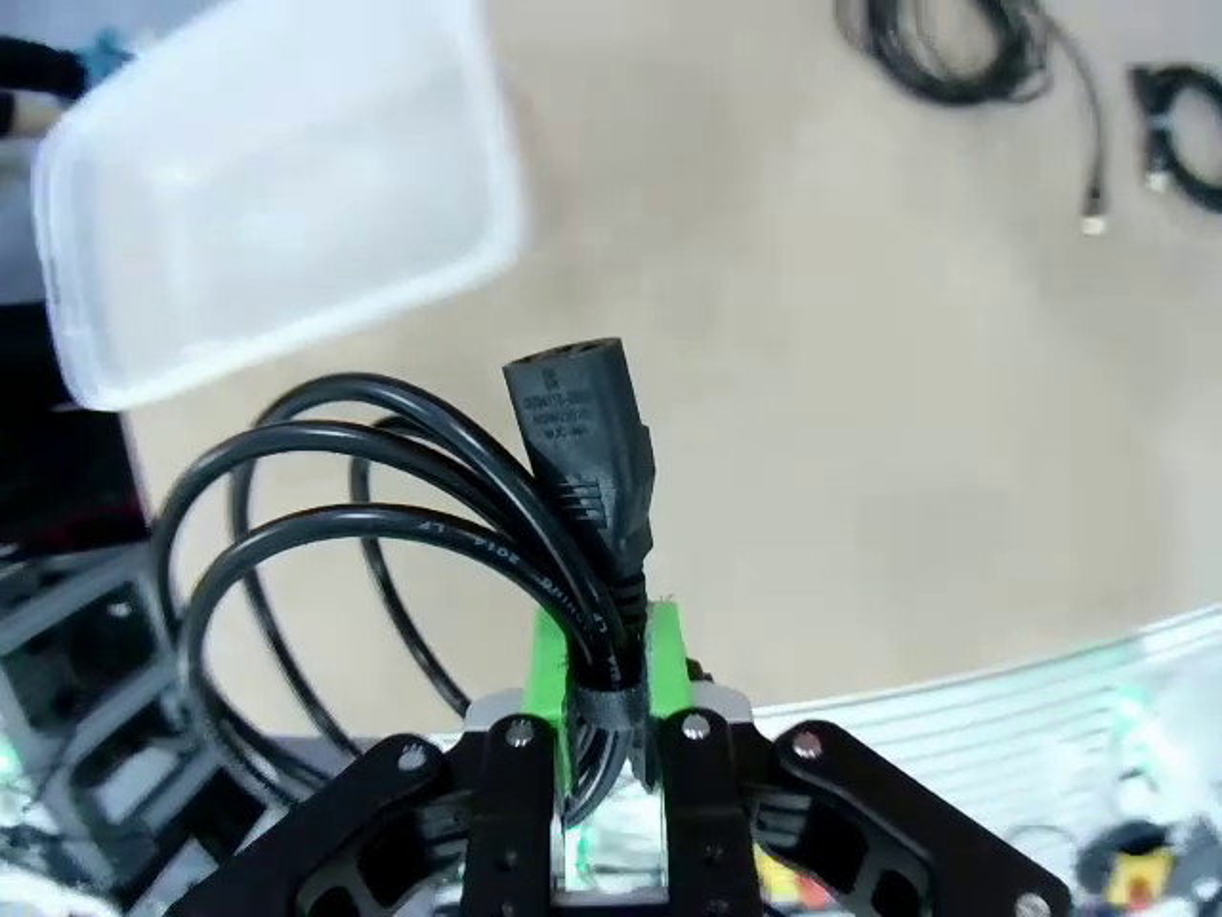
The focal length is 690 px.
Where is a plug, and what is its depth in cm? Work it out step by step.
Pixel: (577, 430)
Opposite edges: (552, 504), (654, 472)
Size in the image = √((654 − 552)² + (504 − 472)²) = 107 px
True size ≈ 2.2 cm
Distance = focal length × true size / size in the image = 690 × 2.2 / 107 = 14.2 cm
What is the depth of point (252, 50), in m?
0.343
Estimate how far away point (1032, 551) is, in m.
0.440
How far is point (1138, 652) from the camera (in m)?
0.594
